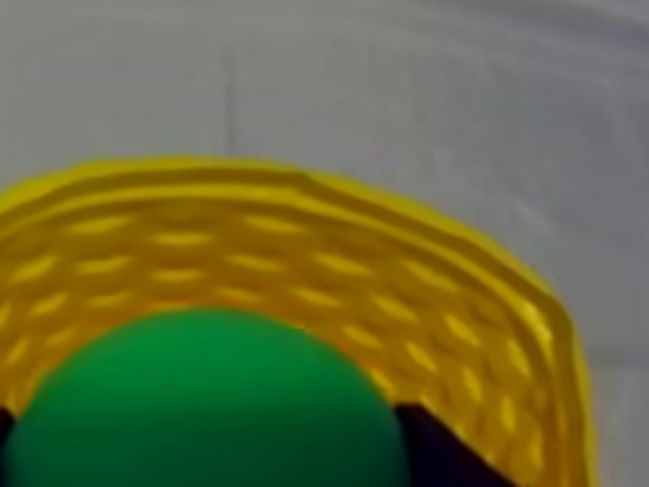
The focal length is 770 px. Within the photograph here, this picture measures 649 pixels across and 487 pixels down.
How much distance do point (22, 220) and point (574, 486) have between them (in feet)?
0.528

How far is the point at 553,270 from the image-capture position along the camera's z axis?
1.139 ft

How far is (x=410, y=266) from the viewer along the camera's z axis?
21.7 cm

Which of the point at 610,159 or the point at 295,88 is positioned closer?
the point at 295,88

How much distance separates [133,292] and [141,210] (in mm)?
29

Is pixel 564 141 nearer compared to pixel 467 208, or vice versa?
pixel 467 208

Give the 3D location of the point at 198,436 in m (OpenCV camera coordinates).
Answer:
(-0.017, 0.026, 0.101)

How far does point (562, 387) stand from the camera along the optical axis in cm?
20.6

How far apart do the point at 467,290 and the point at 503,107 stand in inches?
7.69

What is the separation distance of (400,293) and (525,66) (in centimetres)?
23.0

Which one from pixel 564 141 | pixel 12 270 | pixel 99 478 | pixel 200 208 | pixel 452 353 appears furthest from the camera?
pixel 564 141

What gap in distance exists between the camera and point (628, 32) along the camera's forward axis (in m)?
0.452

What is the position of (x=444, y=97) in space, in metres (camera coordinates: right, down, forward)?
(0.060, -0.072, 0.375)

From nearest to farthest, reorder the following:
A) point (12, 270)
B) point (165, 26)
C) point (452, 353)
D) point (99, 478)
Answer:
point (99, 478), point (12, 270), point (452, 353), point (165, 26)

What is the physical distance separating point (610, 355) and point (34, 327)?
25.4 centimetres

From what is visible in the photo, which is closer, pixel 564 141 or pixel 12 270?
pixel 12 270

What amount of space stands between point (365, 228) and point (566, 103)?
0.239 metres

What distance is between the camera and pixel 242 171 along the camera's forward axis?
0.658ft

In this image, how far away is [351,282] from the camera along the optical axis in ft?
0.744

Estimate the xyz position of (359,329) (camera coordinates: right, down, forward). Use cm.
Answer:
(1.1, 2.7, 24.2)

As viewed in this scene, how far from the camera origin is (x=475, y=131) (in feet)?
1.219

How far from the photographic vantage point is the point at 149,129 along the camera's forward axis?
12.31 inches

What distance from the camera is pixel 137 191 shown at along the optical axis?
19.2cm
